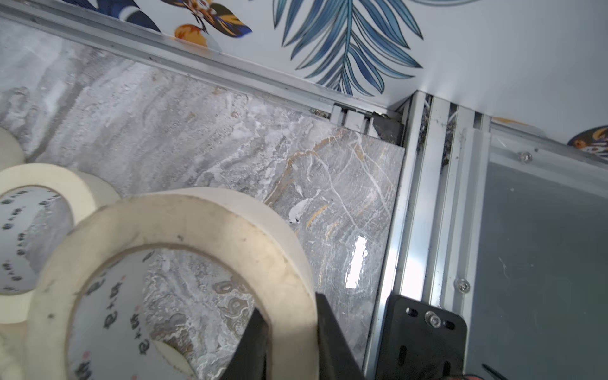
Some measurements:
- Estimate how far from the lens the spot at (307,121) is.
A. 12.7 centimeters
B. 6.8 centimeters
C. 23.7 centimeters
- C
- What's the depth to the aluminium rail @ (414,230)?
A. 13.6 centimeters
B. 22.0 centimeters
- B
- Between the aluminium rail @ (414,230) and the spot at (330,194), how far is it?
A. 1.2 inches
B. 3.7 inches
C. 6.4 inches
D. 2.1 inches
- B
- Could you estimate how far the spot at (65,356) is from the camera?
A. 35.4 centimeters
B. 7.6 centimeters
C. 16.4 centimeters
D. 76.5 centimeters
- B
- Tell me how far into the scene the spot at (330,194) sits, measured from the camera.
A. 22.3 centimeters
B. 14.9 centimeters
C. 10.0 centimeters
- A
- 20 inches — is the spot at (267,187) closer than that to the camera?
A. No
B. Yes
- B
